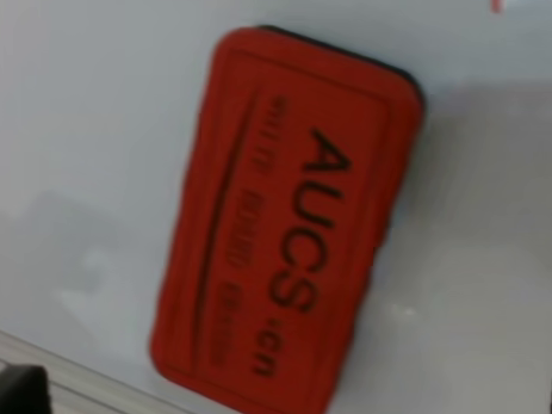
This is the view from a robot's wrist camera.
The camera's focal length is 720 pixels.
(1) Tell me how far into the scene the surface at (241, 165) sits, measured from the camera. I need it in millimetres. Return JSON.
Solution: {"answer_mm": 194}
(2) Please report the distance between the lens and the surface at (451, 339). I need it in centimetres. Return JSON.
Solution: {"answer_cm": 22}
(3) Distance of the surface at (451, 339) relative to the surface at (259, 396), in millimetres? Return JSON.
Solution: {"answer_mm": 60}
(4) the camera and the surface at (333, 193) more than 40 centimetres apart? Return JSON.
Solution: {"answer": false}
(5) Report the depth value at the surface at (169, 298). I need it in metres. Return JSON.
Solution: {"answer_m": 0.21}
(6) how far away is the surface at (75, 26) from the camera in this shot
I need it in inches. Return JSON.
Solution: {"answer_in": 9}
